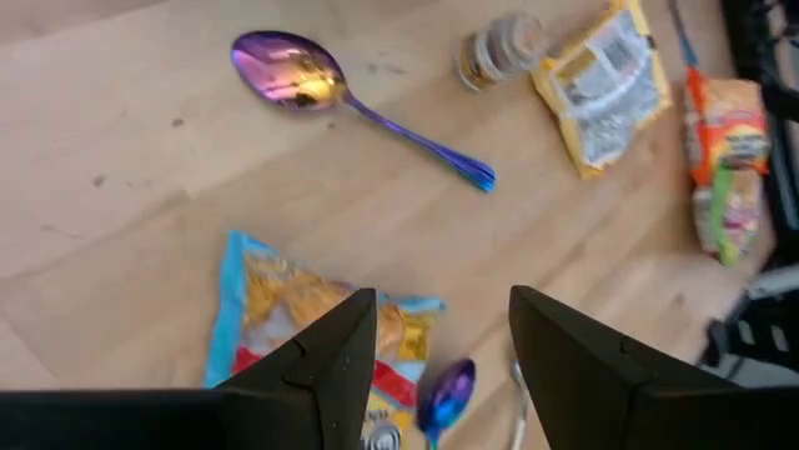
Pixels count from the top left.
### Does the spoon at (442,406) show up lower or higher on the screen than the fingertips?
The spoon at (442,406) is lower in the image.

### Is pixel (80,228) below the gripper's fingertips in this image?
No.

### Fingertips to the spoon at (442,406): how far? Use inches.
Around 7.8 inches to the spoon at (442,406).

